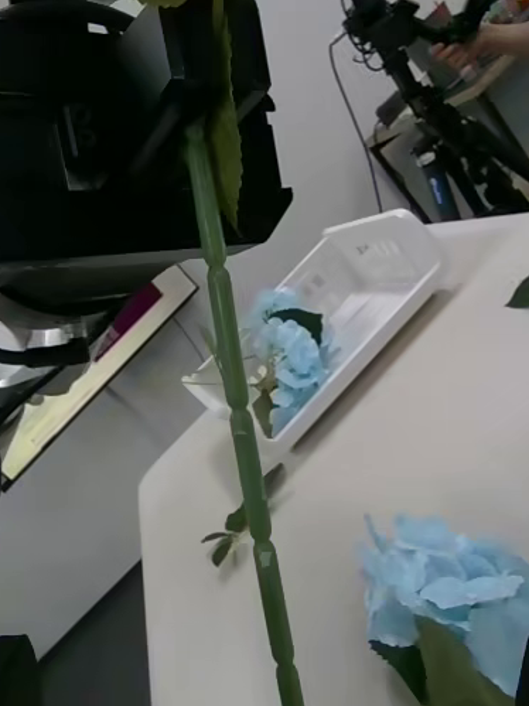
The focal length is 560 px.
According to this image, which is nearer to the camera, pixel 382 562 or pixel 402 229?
pixel 382 562

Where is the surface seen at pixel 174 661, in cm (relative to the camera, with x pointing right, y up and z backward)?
(-9.3, -31.9, -56.0)

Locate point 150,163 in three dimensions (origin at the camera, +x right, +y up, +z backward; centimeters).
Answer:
(-3.1, 5.2, -15.4)

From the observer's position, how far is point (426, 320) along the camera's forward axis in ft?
2.400

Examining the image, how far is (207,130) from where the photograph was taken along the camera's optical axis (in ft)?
0.475

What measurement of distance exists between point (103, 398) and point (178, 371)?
0.338 meters

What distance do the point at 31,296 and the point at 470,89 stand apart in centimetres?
186.4

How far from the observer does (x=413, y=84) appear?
107.4 cm

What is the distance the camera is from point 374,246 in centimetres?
85.6

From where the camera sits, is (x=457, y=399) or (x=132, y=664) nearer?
(x=457, y=399)

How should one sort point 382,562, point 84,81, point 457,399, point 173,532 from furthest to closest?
point 173,532, point 457,399, point 382,562, point 84,81

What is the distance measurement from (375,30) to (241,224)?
105.0 centimetres

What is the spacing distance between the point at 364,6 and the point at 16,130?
1.085 metres

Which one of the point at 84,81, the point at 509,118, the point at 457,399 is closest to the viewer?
the point at 84,81

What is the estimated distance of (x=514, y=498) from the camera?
41.2cm

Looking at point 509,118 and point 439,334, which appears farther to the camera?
point 509,118

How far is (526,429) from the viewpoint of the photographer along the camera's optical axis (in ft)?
1.500

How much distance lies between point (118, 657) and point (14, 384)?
2205 mm

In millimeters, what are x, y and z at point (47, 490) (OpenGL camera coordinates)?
(-952, -603, -2409)

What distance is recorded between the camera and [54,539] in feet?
8.109

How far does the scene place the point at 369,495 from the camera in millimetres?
538

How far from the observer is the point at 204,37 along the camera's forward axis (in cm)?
13.6

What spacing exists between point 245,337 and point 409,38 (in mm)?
662
